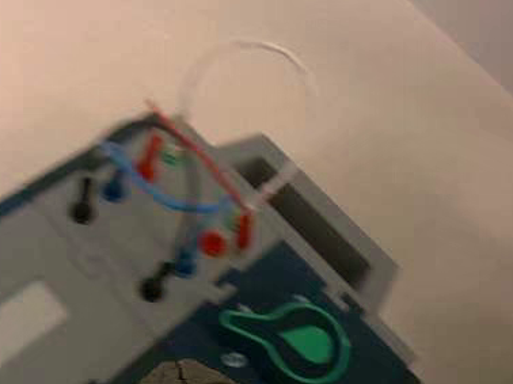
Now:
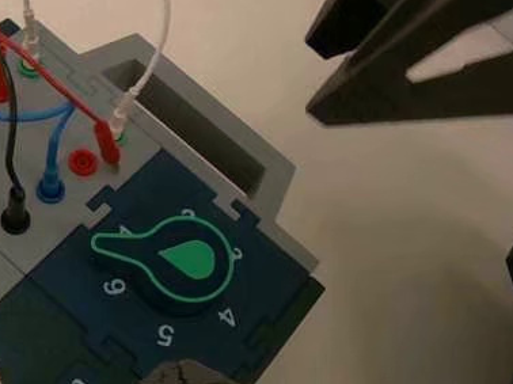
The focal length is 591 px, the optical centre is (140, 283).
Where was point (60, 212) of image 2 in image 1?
[191, 287]
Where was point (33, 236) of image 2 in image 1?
[166, 306]
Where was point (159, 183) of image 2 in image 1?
[277, 270]
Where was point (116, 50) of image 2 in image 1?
[244, 146]
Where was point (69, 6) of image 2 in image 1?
[189, 95]
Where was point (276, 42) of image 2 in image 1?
[372, 145]
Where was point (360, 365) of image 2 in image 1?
out of view
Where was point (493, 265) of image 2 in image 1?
out of view
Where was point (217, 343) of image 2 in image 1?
out of view
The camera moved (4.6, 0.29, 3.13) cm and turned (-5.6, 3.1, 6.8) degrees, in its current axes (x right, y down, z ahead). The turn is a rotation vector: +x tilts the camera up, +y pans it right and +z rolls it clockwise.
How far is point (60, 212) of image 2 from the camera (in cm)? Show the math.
In image 1: (191, 287)
Lens distortion: small
Without the rotation = (191, 287) rotated by (5.6, -3.1, -6.8) degrees = (156, 225)
Disparity in x = 156 - 60 = 96 px
Pixels from centre = 156 - 140 = 16 px
Depth = (focal length * move right - pixels from centre * move ahead) / disparity = (591 * 4.6 - 16 * 3.13) / 96 = (2718.6 - 50.08) / 96 = 2668.52 / 96 = 27.8 cm
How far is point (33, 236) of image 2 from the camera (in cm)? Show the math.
In image 1: (166, 306)
Lens distortion: small
Without the rotation = (166, 306) rotated by (5.6, -3.1, -6.8) degrees = (133, 247)
Disparity in x = 133 - 33 = 100 px
Pixels from centre = 133 - 140 = -7 px
Depth = (focal length * move right - pixels from centre * move ahead) / disparity = (591 * 4.6 - (-7) * 3.13) / 100 = (2718.6 - (-21.91)) / 100 = 2740.51 / 100 = 27.4 cm
